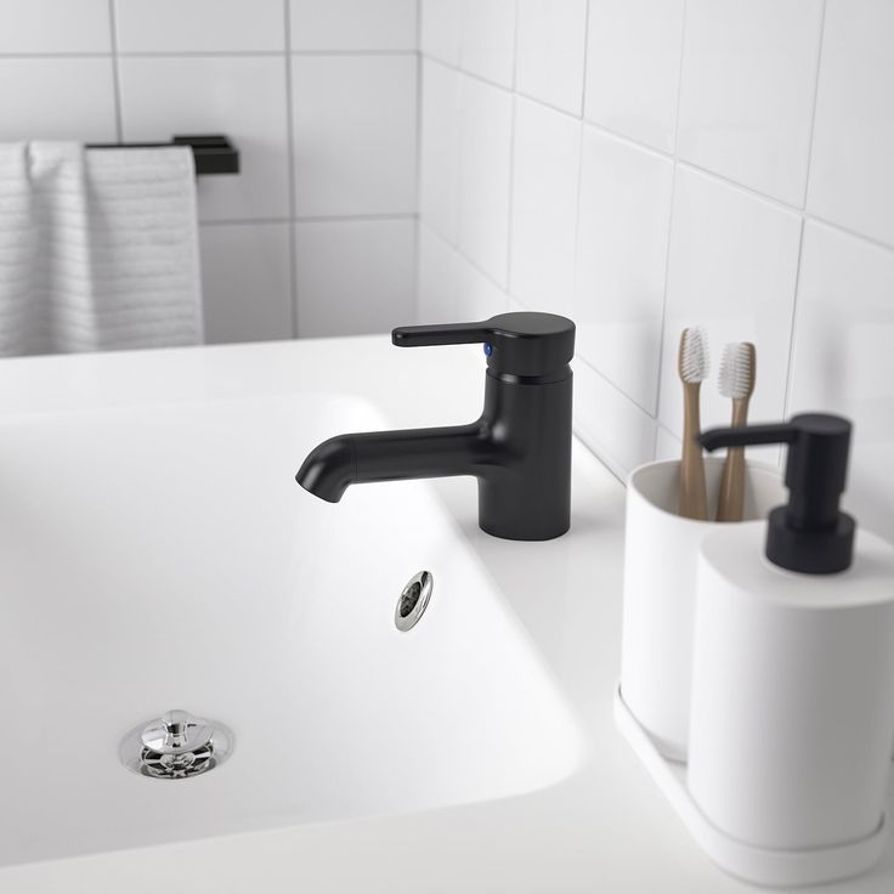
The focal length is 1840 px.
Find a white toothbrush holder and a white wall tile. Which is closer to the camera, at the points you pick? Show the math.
White toothbrush holder: at (669, 592), depth ≈ 72.8 cm
White wall tile: at (622, 261), depth ≈ 102.2 cm
Depths: 72.8 < 102.2
Answer: white toothbrush holder
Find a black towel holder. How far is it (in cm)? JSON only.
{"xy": [202, 152], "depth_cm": 141.8}
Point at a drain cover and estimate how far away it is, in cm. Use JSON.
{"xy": [176, 746], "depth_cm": 96.4}
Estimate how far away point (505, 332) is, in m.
0.93
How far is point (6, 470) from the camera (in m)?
1.07
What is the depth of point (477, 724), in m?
0.85
